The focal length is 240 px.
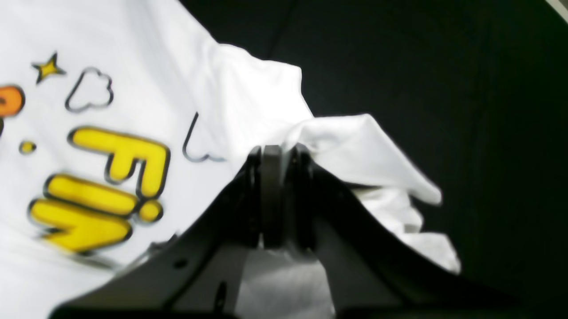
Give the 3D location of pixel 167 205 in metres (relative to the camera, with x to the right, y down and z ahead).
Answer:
(-0.087, 0.034, 0.182)

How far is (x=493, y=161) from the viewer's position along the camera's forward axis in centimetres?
26.9

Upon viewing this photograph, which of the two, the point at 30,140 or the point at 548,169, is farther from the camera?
the point at 548,169

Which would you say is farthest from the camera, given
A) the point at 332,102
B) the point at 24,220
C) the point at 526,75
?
the point at 526,75

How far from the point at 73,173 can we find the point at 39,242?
4.8 centimetres

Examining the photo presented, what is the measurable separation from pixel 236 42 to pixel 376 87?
14.7 centimetres

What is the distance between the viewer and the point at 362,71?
10.04 inches

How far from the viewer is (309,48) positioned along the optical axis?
0.807 feet

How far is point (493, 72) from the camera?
0.306 metres

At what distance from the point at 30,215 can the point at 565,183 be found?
0.526m

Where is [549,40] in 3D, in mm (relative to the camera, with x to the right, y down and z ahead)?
(406, -183, 363)

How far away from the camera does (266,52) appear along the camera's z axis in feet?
0.766

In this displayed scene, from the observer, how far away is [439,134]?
0.260m

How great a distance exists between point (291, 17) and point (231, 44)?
0.073 m

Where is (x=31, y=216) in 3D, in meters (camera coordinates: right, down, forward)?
(-0.169, 0.038, 0.160)

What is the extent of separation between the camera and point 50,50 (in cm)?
19.1

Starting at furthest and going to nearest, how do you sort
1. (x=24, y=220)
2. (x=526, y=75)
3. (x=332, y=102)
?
(x=526, y=75), (x=332, y=102), (x=24, y=220)

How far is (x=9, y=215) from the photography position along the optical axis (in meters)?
0.157

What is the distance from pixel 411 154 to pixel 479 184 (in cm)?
8.8

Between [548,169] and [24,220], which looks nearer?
[24,220]

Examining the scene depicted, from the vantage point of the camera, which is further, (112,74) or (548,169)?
(548,169)

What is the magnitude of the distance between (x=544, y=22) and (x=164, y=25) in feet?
1.802

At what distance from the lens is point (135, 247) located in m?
0.170
